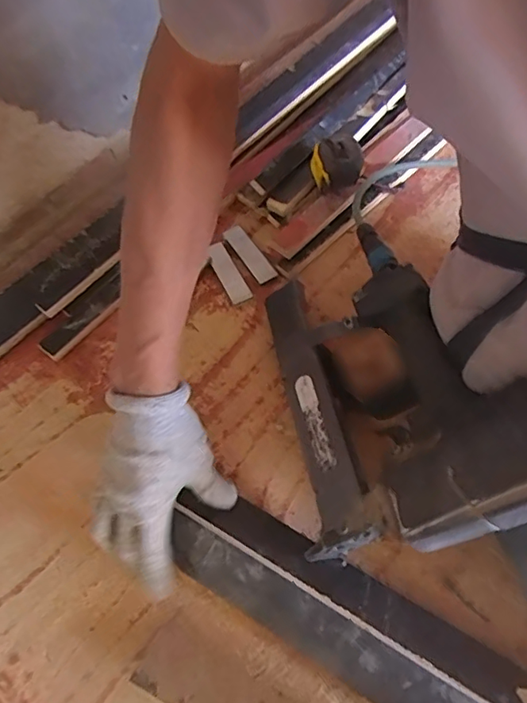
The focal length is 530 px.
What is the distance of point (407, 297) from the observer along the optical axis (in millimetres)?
509

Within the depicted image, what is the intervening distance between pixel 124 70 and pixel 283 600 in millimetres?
715

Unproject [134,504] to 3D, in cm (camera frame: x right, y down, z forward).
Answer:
(-10.2, 12.1, 42.0)

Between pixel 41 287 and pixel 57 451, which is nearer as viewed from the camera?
pixel 57 451

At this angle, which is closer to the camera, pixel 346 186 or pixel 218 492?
pixel 218 492

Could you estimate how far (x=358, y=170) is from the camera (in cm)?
68.0

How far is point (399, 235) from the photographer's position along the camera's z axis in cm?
69.3

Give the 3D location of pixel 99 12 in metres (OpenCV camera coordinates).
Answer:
(-0.211, -0.437, 0.683)

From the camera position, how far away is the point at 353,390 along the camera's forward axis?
1.850 feet

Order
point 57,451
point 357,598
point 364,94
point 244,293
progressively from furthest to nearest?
1. point 364,94
2. point 244,293
3. point 57,451
4. point 357,598

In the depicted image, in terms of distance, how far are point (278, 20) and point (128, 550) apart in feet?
1.28

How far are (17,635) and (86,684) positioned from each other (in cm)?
7.9

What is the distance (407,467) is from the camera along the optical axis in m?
0.43

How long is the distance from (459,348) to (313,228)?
0.29 metres

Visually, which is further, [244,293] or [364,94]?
[364,94]

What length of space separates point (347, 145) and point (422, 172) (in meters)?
0.14

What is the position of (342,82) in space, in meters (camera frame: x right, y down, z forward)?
(0.127, -0.432, 0.850)

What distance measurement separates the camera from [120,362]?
0.43 meters

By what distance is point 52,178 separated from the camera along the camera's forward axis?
0.74 metres

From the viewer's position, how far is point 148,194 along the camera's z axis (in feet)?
1.29

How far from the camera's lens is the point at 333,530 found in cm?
45.8

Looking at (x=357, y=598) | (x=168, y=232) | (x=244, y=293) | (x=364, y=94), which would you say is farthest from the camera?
(x=364, y=94)

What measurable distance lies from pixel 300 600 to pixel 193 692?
0.361ft
